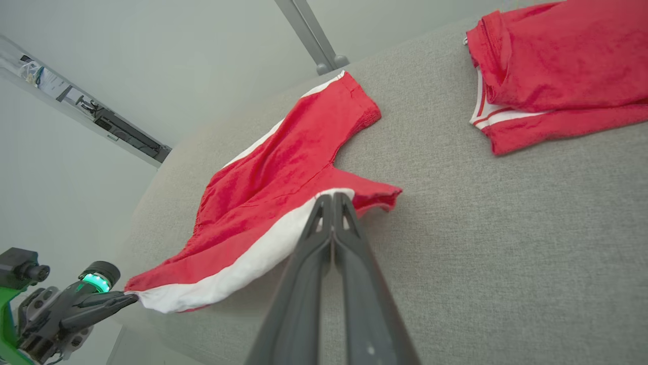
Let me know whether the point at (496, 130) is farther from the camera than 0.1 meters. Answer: Yes.
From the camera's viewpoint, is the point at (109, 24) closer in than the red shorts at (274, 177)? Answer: No.
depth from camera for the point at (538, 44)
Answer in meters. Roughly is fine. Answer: 0.23 meters.
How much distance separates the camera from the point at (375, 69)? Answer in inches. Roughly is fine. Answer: 16 inches.
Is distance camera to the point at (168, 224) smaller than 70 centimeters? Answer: Yes.
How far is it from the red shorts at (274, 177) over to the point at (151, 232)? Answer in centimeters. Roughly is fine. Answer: 35 centimeters.
